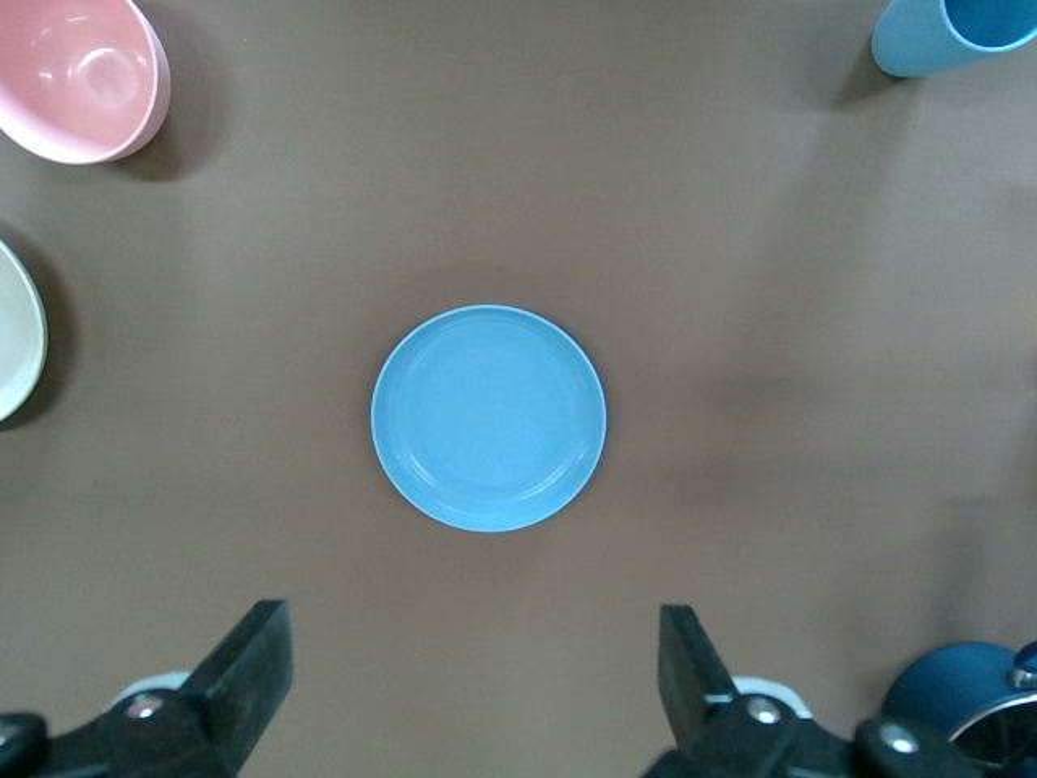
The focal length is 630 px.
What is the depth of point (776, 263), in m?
0.52
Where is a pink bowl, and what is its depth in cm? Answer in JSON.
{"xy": [85, 68], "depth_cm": 48.8}
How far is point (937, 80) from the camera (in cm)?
49.1
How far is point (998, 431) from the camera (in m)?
0.55
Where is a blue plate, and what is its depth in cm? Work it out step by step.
Pixel: (488, 409)
Endpoints: (371, 418), (605, 418)
Size in pixels = 605 - 371 = 234 px
Real size ~ 19.9 cm
Depth = focal length * real size / size in pixels = 630 * 19.9 / 234 = 53.6 cm
